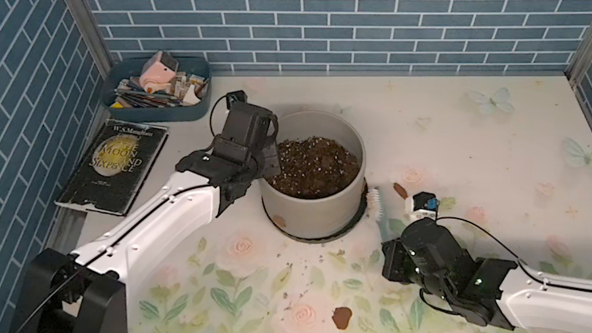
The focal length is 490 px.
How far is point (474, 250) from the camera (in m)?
0.938
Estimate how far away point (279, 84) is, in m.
1.230
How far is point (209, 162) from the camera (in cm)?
63.3
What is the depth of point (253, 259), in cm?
92.5
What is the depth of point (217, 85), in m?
1.220
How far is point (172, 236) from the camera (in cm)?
52.9
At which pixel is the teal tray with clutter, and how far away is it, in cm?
(158, 87), 113.3 cm
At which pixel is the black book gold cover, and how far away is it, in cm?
(108, 179), 101.2 cm
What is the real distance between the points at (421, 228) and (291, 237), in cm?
31.9
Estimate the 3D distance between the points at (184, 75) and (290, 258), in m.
0.532
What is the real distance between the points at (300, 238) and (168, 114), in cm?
44.2
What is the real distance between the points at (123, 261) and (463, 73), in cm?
102.0
